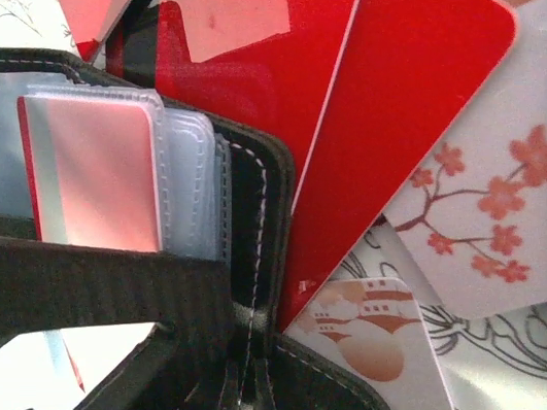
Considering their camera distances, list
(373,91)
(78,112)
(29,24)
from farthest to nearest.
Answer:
(29,24)
(78,112)
(373,91)

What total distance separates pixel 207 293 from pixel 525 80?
54mm

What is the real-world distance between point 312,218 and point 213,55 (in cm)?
3.1

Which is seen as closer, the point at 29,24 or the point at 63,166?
the point at 63,166

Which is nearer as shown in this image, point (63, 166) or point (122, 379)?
point (122, 379)

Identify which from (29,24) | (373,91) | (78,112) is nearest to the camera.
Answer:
(373,91)

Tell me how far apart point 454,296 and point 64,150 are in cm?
7.4

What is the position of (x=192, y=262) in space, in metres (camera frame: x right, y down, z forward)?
(-0.014, 0.010, 0.073)

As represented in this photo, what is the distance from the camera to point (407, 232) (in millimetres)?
64

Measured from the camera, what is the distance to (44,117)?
8.6cm

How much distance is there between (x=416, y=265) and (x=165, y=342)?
1.63 inches

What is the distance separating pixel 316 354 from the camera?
0.09m

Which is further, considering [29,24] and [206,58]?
[29,24]

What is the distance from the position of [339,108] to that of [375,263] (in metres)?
0.03

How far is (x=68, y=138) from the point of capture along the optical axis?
0.275 feet

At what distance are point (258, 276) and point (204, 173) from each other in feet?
0.07

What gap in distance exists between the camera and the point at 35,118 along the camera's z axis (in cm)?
8.8

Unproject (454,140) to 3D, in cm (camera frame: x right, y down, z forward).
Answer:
(2.2, -0.8, 5.5)

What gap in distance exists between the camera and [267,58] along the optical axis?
0.07m

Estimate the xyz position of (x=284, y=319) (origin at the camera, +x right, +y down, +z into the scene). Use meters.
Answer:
(0.002, 0.023, 0.087)

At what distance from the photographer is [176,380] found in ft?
0.23

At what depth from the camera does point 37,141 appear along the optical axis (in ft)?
0.29

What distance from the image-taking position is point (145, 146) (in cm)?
7.3
